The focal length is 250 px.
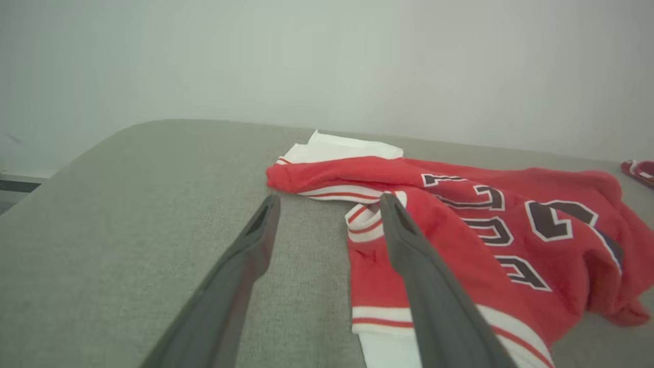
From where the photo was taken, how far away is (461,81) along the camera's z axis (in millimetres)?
529

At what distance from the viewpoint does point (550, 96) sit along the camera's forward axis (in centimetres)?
54.9

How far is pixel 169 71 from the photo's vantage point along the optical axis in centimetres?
50.4

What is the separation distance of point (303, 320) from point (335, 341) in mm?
25

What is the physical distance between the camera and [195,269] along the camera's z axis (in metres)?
0.189

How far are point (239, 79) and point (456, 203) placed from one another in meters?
0.493

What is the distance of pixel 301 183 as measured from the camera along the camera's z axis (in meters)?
0.239

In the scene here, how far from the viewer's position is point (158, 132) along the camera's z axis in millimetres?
363

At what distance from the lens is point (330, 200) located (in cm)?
25.8

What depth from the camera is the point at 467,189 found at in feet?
0.684

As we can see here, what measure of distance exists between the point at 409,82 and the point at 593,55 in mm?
406

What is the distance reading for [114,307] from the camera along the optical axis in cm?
16.3

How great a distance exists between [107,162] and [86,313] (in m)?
0.210

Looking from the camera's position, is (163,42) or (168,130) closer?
(168,130)

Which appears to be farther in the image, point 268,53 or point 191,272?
point 268,53

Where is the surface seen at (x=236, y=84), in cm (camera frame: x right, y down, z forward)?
(-19.4, -23.4, 52.4)

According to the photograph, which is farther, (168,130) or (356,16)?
(356,16)

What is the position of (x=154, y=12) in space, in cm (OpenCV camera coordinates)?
(-32.5, -34.2, 44.4)

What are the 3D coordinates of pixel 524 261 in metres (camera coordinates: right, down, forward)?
(0.149, 0.051, 0.182)

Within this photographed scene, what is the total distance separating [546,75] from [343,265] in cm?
65.1

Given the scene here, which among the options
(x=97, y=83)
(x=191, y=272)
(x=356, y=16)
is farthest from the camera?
(x=97, y=83)

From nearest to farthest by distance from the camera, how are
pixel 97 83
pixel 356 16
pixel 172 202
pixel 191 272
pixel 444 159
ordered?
1. pixel 191 272
2. pixel 172 202
3. pixel 444 159
4. pixel 356 16
5. pixel 97 83

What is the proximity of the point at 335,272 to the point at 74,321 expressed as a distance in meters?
0.183
